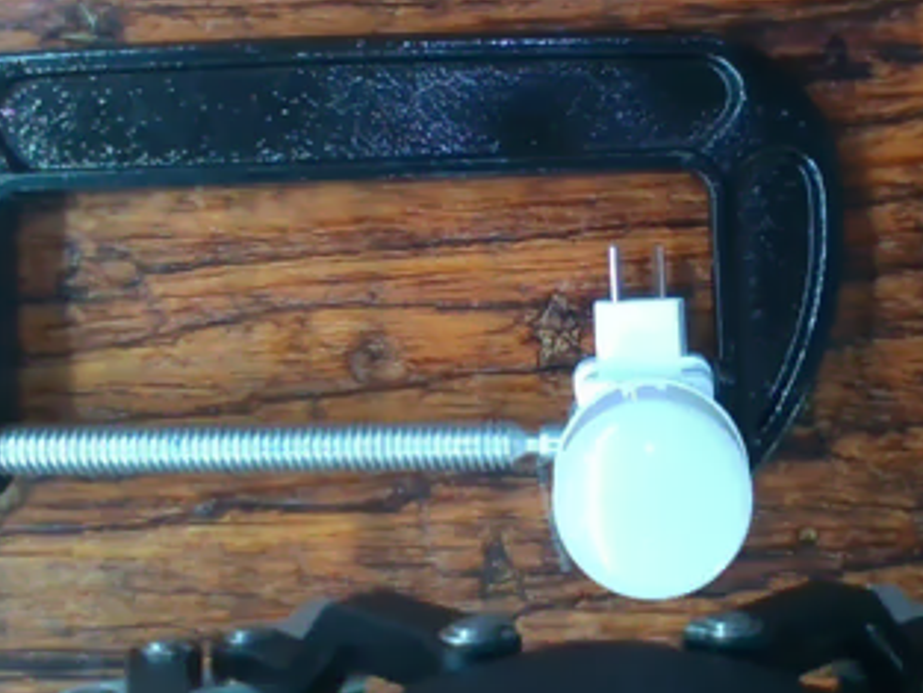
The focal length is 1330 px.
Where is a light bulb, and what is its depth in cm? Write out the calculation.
Position in the image: (650, 490)
Edge pixels: (567, 423), (732, 423)
Apparent size = 732 - 567 = 165 px
Real size ≈ 4.1 cm
Depth = focal length · real size / apparent size = 1330 · 4.1 / 165 = 33.0 cm
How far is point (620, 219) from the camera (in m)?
0.422
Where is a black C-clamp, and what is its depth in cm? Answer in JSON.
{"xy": [355, 113], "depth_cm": 41.0}
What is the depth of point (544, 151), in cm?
41.2
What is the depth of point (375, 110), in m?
0.410
